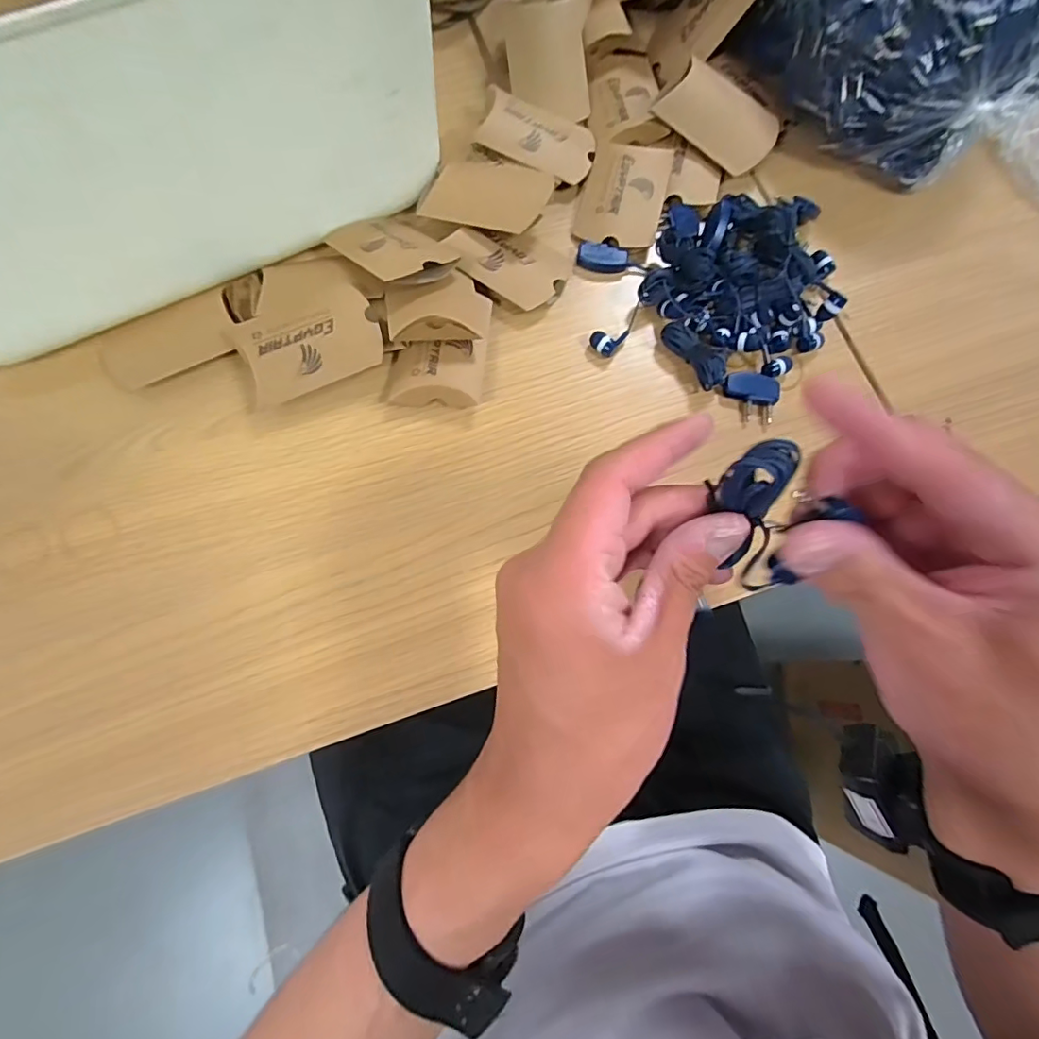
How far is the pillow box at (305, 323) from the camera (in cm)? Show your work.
Edges: (236, 350), (366, 297)
Actual size ~ 8.9 cm
Size in the image = sqrt((366 - 236)**2 + (350 - 297)**2) = 140 px
Focal length ~ 530 px
Distance = focal length * actual size / size in the image = 530 * 8.9 / 140 = 33.7 cm
